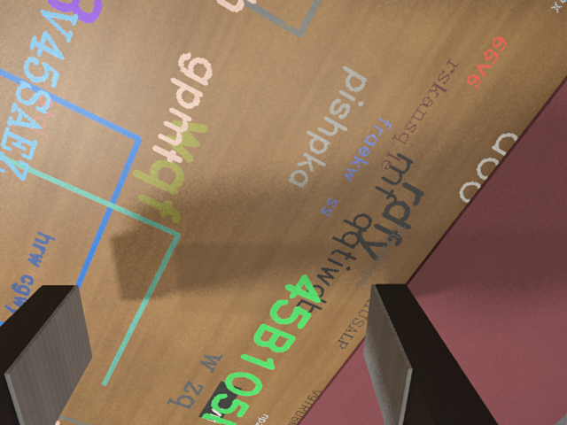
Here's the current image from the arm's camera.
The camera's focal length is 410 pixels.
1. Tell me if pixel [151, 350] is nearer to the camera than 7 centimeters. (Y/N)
N
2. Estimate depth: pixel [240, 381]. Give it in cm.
14.6 centimeters
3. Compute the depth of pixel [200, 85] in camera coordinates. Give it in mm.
106 millimeters
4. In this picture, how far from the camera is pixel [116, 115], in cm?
10.8 centimeters
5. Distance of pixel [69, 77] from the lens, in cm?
10.3 centimeters
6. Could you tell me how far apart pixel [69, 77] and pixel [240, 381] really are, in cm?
11.1 centimeters
